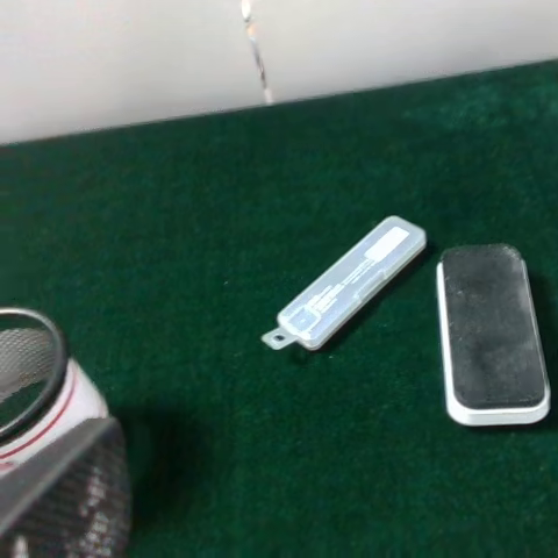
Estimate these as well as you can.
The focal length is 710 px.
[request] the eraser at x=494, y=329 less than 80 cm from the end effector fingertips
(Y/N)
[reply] Y
